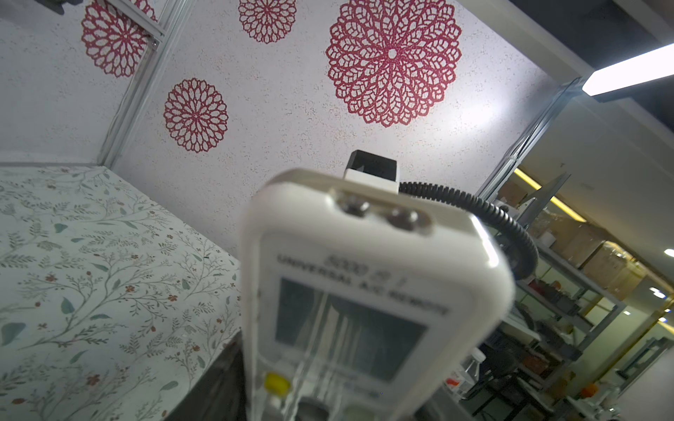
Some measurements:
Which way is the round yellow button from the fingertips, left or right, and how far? The lateral move that lines the hand up with the round yellow button is 1.1 centimeters to the left.
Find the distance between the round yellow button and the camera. From the viewpoint of this photo, the round yellow button is 6.3 centimeters away.
